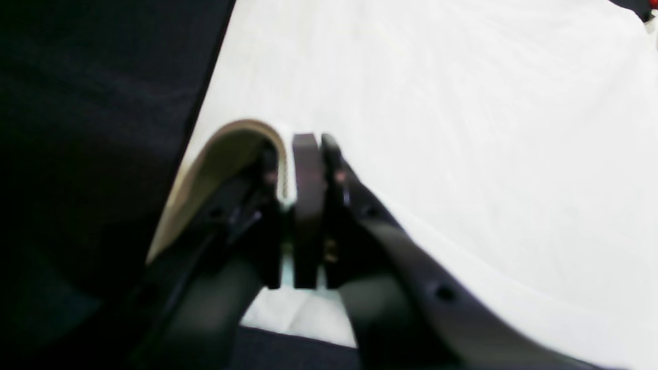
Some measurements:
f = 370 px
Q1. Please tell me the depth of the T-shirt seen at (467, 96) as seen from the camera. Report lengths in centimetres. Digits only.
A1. 29.5

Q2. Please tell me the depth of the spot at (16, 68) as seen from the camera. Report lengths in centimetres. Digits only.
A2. 16.0

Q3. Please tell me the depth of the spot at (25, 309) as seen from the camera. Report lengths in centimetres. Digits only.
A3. 13.9

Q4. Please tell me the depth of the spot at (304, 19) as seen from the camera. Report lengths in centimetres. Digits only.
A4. 24.3

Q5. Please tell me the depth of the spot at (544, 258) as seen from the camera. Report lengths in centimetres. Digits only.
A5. 28.5

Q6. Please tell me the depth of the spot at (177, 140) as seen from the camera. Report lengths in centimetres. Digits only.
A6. 18.4

